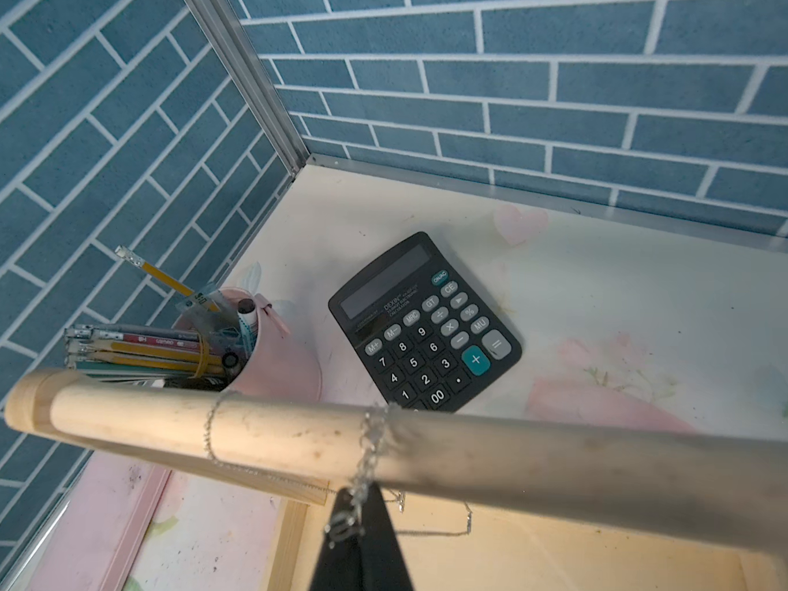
| width (the black calculator at <434, 348>) | 119 millimeters |
| the black calculator at <434, 348> depth (from camera) | 343 millimeters |
